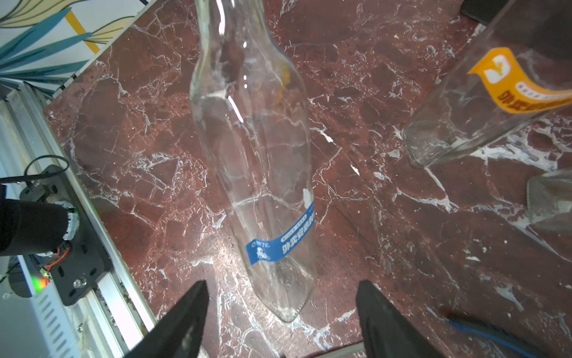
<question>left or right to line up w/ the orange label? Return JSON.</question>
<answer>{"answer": "right"}</answer>
